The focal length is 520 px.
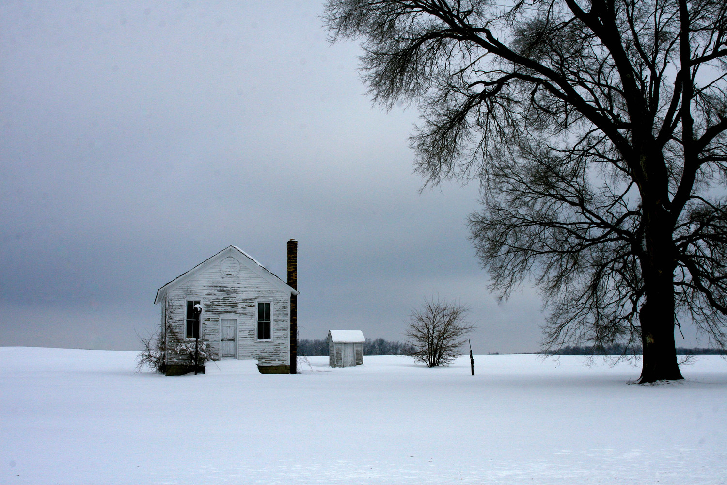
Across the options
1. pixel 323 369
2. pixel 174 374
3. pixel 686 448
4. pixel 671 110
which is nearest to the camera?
pixel 686 448

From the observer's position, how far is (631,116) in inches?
597

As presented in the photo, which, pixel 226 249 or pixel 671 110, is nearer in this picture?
pixel 671 110

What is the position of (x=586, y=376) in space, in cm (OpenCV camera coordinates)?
(840, 504, 1942)

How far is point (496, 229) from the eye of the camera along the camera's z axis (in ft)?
54.5

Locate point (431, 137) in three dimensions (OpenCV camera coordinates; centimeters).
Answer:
(219, -338, 1662)

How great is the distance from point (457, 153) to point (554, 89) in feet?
11.3

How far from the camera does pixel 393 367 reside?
32375 mm

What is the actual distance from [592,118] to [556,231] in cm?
355

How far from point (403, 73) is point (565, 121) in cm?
591

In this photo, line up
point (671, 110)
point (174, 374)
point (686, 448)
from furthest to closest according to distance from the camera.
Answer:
point (174, 374), point (671, 110), point (686, 448)

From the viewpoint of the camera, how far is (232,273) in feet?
74.4

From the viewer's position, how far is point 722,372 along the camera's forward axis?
20719mm

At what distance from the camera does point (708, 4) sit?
14.6m

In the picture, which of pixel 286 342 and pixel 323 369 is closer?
pixel 286 342

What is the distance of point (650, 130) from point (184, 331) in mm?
18465

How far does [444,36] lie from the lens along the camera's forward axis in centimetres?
1577

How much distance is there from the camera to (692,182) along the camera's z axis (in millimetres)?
15070

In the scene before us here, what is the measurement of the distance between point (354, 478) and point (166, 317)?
60.6 feet

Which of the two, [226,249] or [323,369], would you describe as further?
[323,369]

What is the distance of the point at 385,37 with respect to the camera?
15914 mm

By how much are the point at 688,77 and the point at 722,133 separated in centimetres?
247

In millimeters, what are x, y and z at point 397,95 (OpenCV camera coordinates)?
(1066, -4639, 16328)
